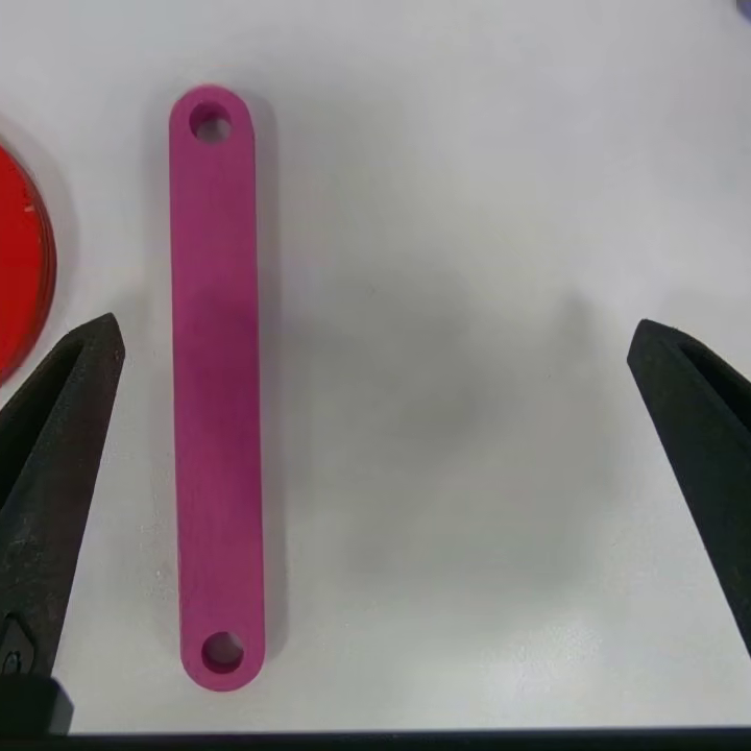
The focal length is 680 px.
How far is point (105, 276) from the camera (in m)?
0.150
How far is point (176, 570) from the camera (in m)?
0.147
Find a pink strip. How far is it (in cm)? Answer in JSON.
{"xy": [216, 387], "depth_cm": 14.5}
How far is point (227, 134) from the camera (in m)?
0.150
